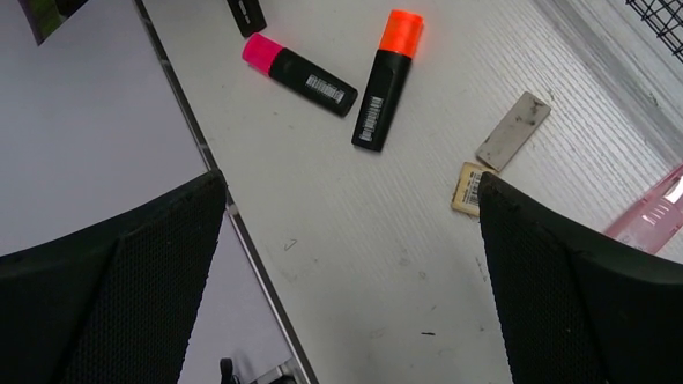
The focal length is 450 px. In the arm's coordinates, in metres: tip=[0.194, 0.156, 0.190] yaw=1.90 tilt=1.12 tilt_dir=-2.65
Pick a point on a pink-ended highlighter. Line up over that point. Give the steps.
Pink-ended highlighter: pixel (298, 74)
Going straight down, the gripper lands at: (443, 206)
Error right in the picture ~ -0.108 m
Error up in the picture ~ 0.101 m
Picture right, in the arm's axes = (cos(yaw), sin(yaw)) = (cos(1.90), sin(1.90)) = (-0.323, 0.946)
Picture up, in the arm's axes = (-sin(yaw), cos(yaw)) = (-0.946, -0.323)
Move = error right * picture right + error up * picture up = -0.108 * (-0.323, 0.946) + 0.101 * (-0.946, -0.323) = (-0.061, -0.135) m
New position = tip + move = (0.194, 0.156) + (-0.061, -0.135) = (0.133, 0.021) m
Length of the move = sqrt((-0.061)**2 + (-0.135)**2) = 0.148 m
Lined up before moving (within 0.02 m)? 0.148 >= 0.02, so no
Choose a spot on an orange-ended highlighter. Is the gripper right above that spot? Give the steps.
Orange-ended highlighter: pixel (390, 78)
Going straight down, the gripper lands at: (443, 206)
Error right in the picture ~ -0.033 m
Error up in the picture ~ 0.091 m
Picture right, in the arm's axes = (cos(yaw), sin(yaw)) = (cos(1.90), sin(1.90)) = (-0.323, 0.946)
Picture up, in the arm's axes = (-sin(yaw), cos(yaw)) = (-0.946, -0.323)
Move = error right * picture right + error up * picture up = -0.033 * (-0.323, 0.946) + 0.091 * (-0.946, -0.323) = (-0.075, -0.061) m
New position = tip + move = (0.194, 0.156) + (-0.075, -0.061) = (0.119, 0.095) m
Length of the move = sqrt((-0.075)**2 + (-0.061)**2) = 0.097 m
Lined up (within 0.02 m)? 0.097 >= 0.02, so no
